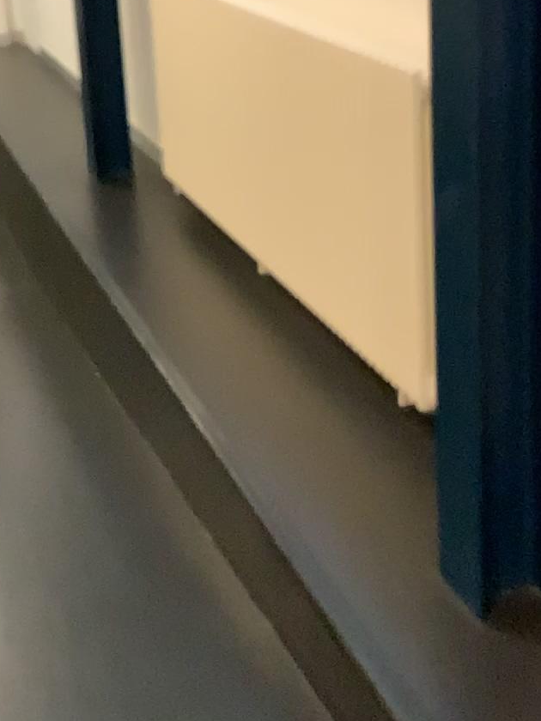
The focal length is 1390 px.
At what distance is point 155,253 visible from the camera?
14.4 feet

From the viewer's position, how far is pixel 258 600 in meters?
2.98

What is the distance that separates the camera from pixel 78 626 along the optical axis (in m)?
2.95

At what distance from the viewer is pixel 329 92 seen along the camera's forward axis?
126 inches

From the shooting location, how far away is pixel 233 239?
14.2 ft

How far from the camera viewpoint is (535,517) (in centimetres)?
252

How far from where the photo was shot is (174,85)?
4595 mm

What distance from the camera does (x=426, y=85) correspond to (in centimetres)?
225

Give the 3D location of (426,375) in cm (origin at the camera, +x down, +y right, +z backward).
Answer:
(3, 30, -272)

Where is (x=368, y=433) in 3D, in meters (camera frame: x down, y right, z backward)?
(0.16, 0.22, -3.15)

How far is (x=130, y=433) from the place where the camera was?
4.00 metres
